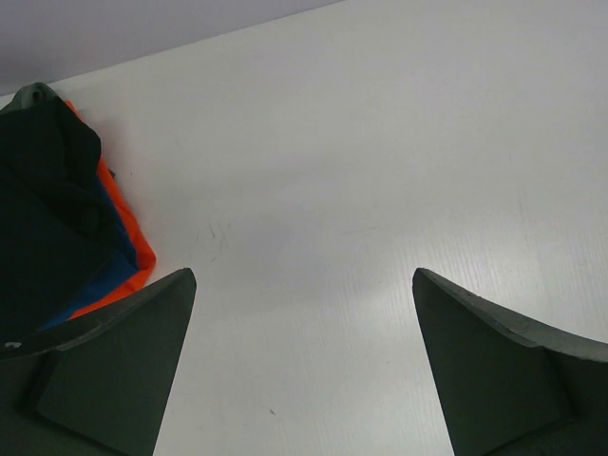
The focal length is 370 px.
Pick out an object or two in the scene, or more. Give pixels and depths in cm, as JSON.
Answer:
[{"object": "blue t-shirt", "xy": [105, 274], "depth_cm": 36.0}, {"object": "black t-shirt", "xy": [44, 218], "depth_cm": 32.2}, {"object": "orange t-shirt", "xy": [133, 233], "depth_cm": 40.1}]

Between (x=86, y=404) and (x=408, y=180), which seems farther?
(x=408, y=180)

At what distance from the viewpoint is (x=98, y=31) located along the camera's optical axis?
38.6cm

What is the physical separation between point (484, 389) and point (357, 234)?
0.300 metres

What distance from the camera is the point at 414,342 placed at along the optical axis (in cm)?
37.2

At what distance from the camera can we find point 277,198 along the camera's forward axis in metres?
0.401

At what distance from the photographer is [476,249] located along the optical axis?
0.365m

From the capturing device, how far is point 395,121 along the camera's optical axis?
386mm

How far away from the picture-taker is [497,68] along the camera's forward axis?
37.3 cm

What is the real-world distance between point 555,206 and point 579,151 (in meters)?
0.061

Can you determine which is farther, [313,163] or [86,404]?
[313,163]

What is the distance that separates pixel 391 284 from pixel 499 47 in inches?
10.85

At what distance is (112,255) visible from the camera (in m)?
0.349

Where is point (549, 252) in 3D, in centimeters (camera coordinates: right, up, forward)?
(25.1, -1.0, 35.3)

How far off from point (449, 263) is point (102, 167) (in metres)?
0.378

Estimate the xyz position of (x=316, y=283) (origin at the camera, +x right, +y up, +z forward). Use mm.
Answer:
(22, -45, 389)

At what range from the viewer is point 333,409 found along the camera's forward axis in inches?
15.03
